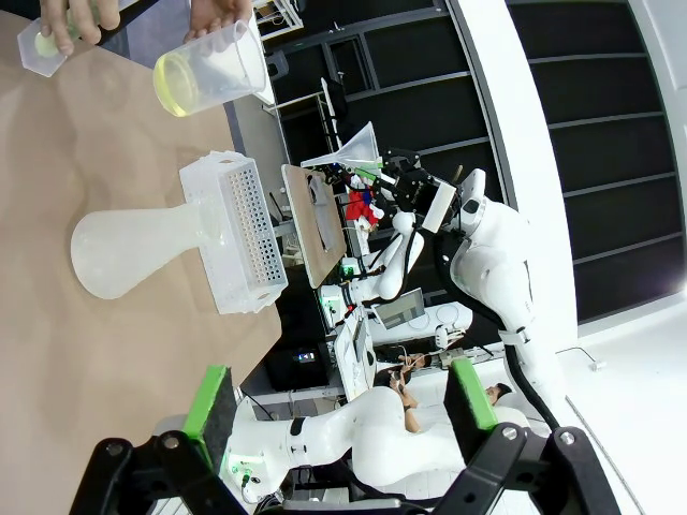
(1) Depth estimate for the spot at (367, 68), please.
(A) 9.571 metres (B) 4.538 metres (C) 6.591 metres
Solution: (B)
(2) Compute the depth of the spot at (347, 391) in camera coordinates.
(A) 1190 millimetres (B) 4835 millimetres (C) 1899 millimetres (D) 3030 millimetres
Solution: (C)
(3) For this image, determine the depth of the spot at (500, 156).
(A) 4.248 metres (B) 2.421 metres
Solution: (A)
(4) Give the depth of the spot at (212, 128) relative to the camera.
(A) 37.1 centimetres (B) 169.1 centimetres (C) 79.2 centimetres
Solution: (C)
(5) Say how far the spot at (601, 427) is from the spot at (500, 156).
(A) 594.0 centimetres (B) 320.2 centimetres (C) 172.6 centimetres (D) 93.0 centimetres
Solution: (B)
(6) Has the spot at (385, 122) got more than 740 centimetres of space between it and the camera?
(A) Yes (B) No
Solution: (B)
